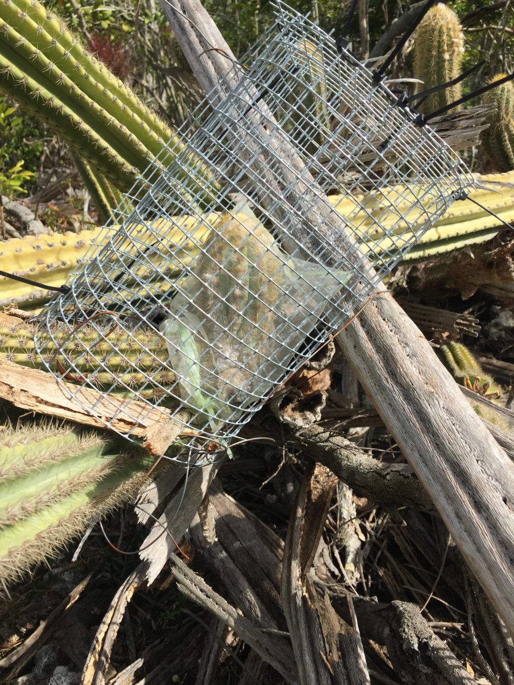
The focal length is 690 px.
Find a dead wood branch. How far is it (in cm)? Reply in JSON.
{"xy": [241, 557], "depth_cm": 74.5}
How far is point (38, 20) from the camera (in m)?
0.702
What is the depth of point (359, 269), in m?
0.625
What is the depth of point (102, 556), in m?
0.771
